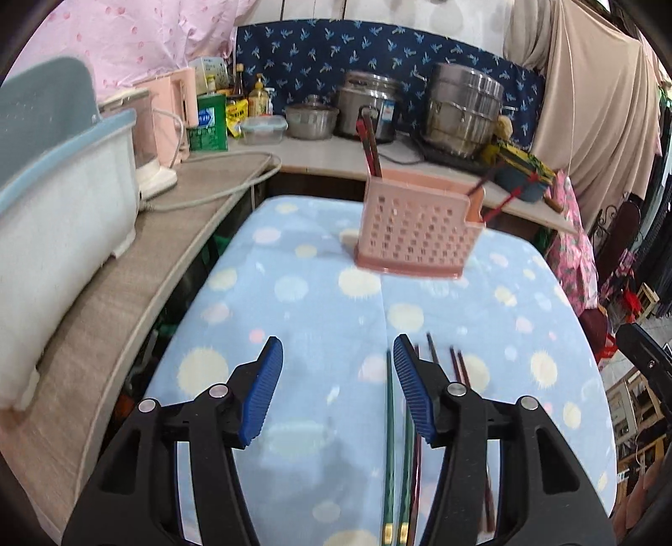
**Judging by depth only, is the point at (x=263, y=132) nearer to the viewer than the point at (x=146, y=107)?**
no

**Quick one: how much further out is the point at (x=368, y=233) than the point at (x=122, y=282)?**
The depth of the point at (x=368, y=233) exceeds that of the point at (x=122, y=282) by 12.2 cm.

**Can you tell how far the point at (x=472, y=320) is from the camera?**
The z-distance from the camera to the point at (x=472, y=320) is 33.2 cm.

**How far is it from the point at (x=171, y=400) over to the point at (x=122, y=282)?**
The distance of the point at (x=171, y=400) from the point at (x=122, y=282) is about 15.4 cm.

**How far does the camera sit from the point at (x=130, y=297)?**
The depth of the point at (x=130, y=297) is 22.4 cm.

